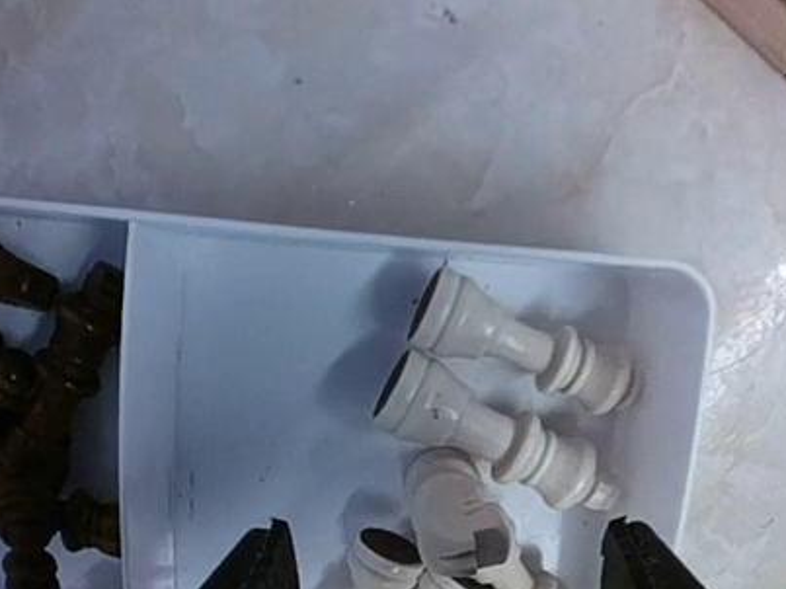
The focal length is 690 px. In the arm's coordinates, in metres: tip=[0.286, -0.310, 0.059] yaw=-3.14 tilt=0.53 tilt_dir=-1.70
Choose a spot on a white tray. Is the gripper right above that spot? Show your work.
White tray: pixel (266, 332)
Going straight down, the gripper lands at: (434, 494)
Error right in the picture ≈ -0.034 m
Error up in the picture ≈ 0.030 m
Picture right, in the arm's axes = (cos(yaw), sin(yaw)) = (cos(-3.14), sin(-3.14)) = (-1.000, -0.002)
Picture up, in the arm's axes = (-sin(yaw), cos(yaw)) = (0.002, -1.000)
Move = error right * picture right + error up * picture up = -0.034 * (-1.000, -0.002) + 0.030 * (0.002, -1.000) = (0.034, -0.030) m
New position = tip + move = (0.286, -0.310) + (0.034, -0.030) = (0.320, -0.340) m
Distance to move = sqrt(0.034^2 + (-0.030)^2) = 0.045 m
Lined up (within 0.02 m)? 0.045 >= 0.02, so no
